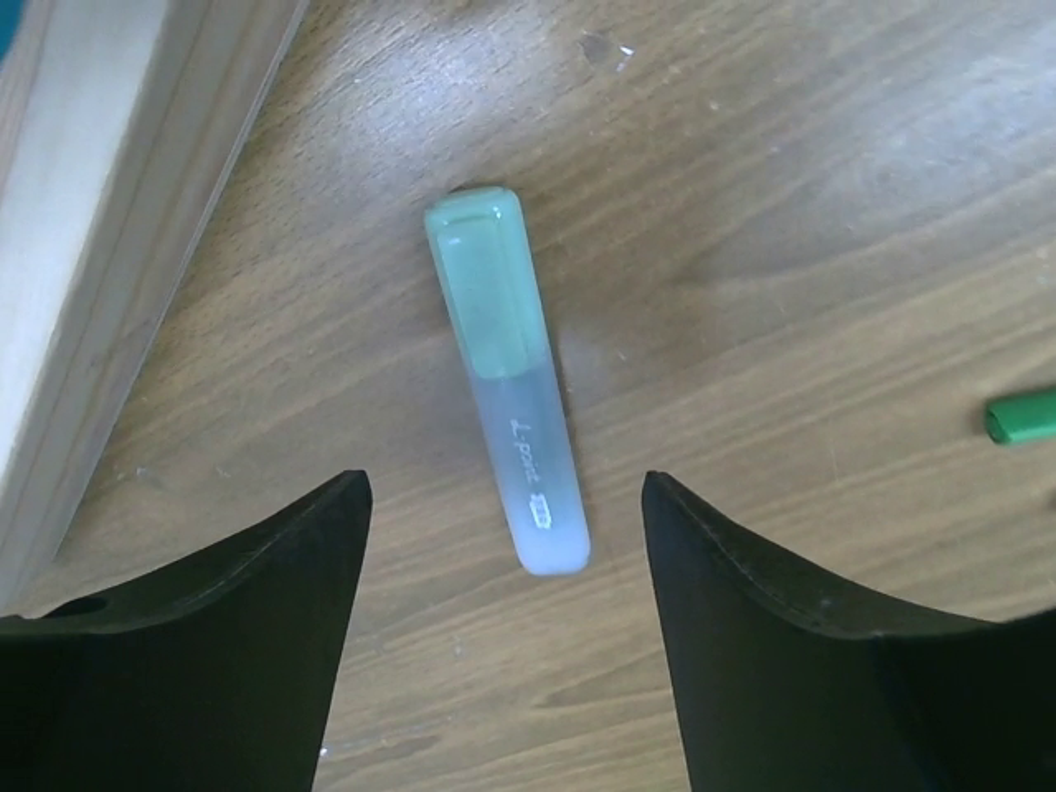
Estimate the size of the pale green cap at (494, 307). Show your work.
True size ≈ 4.6 cm
Edge pixels: (467, 192), (511, 377)
Size in pixels = sqrt((511 - 467)^2 + (377 - 192)^2) = 190 px
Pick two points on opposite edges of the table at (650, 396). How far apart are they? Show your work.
True size ≈ 25.3 cm
Edge pixels: (129, 396), (992, 396)
Size in pixels = 992 - 129 = 863 px
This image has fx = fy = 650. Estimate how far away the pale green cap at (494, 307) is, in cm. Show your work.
Distance = focal length * true size / size in pixels = 650 * 4.6 / 190 = 15.7 cm
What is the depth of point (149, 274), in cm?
15.6
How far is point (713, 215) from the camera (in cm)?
15.8
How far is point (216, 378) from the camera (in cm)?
19.5
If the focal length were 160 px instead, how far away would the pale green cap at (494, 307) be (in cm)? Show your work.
Distance = focal length * true size / size in pixels = 160 * 4.6 / 190 = 3.9 cm
